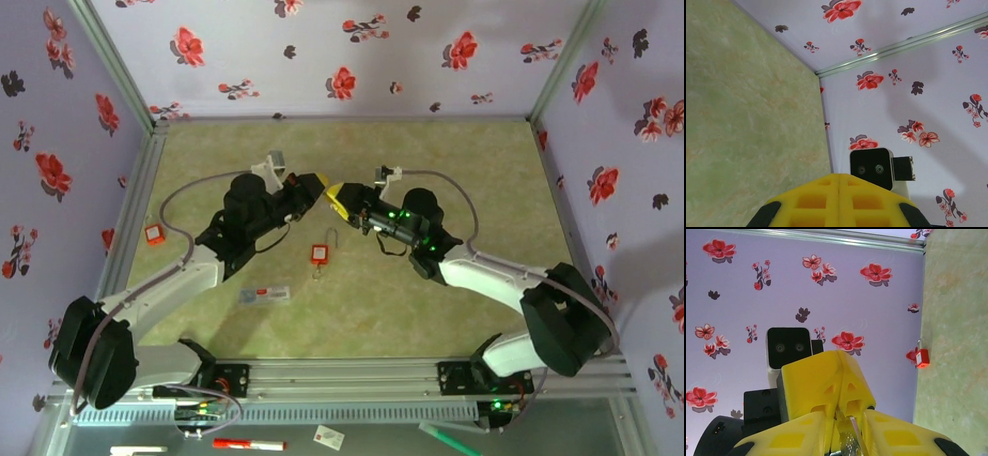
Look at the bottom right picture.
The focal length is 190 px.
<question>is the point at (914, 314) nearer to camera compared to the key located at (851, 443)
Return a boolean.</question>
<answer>false</answer>
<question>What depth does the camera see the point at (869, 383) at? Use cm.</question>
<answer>69 centimetres</answer>
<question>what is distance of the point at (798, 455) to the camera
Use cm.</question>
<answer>6 centimetres</answer>
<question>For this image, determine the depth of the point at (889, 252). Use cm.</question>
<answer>72 centimetres</answer>
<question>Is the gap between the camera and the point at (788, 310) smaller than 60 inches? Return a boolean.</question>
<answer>true</answer>
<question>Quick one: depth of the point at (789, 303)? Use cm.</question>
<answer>70 centimetres</answer>
